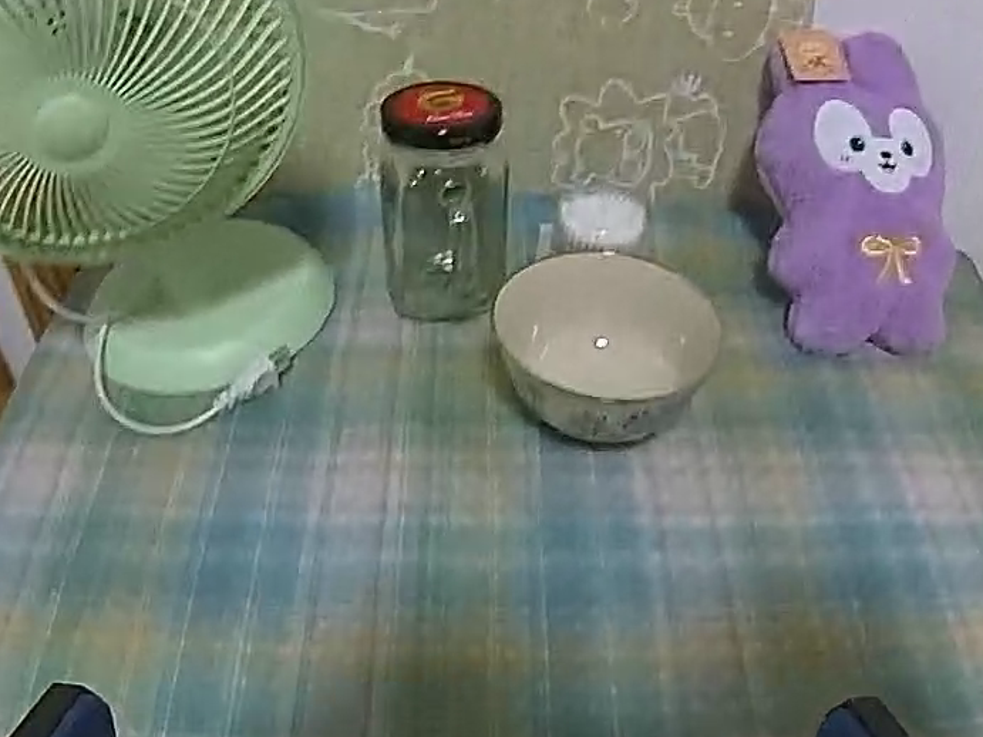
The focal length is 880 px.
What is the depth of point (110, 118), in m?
0.339
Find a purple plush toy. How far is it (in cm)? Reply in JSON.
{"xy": [848, 148], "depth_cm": 49.2}
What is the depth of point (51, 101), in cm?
32.2
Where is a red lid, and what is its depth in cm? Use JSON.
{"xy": [421, 117], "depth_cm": 46.7}
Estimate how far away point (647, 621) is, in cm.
40.8
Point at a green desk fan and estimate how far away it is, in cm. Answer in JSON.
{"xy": [81, 59], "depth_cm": 31.3}
